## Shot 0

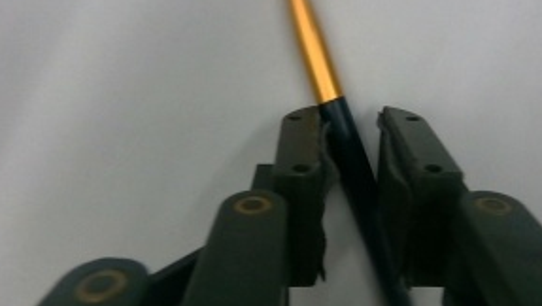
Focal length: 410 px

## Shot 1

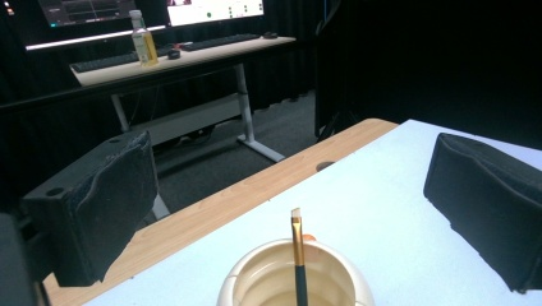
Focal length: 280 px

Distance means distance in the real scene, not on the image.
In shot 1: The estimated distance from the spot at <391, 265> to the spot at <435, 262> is 0.05 m.
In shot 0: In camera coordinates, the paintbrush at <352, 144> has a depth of 0.10 m.
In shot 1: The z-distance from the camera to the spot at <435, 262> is 0.30 m.
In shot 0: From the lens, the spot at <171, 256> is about 0.11 m away.
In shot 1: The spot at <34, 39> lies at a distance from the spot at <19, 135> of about 0.48 m.
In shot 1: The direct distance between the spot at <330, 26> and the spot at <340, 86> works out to 0.30 m.
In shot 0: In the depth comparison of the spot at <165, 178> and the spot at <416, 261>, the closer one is the spot at <416, 261>.
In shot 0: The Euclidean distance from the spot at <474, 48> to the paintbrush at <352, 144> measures 0.04 m.
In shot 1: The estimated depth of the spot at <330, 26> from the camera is 1.38 m.
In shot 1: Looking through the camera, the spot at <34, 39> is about 1.16 m away.
